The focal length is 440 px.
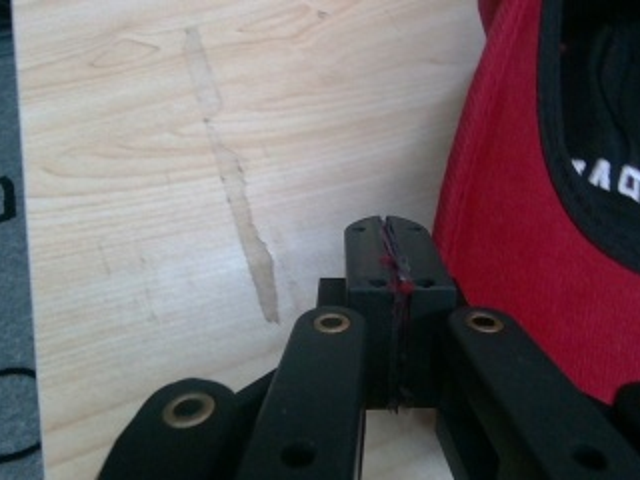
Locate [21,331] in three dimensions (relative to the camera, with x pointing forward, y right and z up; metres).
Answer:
(0.802, -0.537, -0.164)

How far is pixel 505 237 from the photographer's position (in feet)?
0.50

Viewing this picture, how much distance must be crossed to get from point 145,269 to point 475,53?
16.9 cm

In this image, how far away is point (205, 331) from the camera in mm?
152

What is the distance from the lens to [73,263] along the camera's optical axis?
16.6cm

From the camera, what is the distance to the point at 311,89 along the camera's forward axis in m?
0.19

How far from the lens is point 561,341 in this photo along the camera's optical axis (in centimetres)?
13.2

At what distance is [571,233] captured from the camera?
0.15 m

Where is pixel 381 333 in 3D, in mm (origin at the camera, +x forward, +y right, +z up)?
(84, 12, -18)

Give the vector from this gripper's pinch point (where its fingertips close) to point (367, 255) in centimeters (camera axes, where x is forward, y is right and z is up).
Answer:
(-1.3, -0.5, -0.1)

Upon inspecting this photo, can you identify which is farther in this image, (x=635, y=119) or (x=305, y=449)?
(x=635, y=119)

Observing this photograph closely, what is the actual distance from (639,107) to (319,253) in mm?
148

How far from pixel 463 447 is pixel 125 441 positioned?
51mm

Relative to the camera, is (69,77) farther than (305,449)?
Yes

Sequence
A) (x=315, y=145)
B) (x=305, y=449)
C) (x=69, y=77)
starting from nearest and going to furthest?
(x=305, y=449)
(x=315, y=145)
(x=69, y=77)

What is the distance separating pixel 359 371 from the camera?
0.06 meters

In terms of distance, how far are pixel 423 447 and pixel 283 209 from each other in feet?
0.32

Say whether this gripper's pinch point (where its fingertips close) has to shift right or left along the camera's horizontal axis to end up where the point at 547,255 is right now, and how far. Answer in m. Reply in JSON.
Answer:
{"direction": "right", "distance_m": 0.064}

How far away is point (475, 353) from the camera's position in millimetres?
67

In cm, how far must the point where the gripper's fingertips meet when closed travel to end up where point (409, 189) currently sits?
6.5

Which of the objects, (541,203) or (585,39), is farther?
(585,39)

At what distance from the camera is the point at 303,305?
0.15m

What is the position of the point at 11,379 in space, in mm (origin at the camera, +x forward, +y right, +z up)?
(771, -532, -240)

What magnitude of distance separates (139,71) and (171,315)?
11.8cm

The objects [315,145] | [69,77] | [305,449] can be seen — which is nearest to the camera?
[305,449]

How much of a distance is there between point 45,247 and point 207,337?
74 mm

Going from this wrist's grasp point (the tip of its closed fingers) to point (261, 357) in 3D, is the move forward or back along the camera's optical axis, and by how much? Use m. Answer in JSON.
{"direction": "forward", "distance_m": 0.036}
